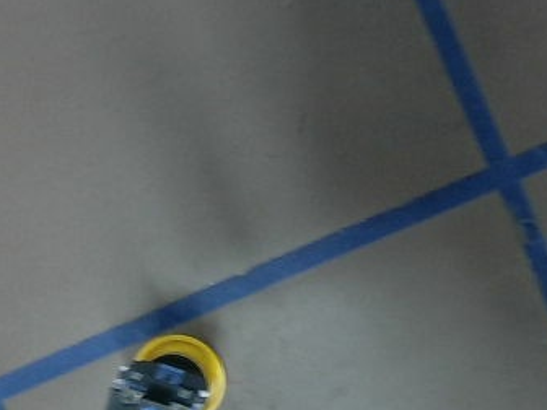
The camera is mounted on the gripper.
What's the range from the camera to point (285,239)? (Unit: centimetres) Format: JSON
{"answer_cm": 31.3}

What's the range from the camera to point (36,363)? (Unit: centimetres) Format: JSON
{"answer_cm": 32.4}

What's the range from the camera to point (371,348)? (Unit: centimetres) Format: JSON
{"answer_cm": 31.4}

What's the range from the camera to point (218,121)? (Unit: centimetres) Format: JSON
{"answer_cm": 31.0}

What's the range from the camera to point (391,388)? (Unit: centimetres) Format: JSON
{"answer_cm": 31.5}

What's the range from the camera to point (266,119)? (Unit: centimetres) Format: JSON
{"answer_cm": 30.9}

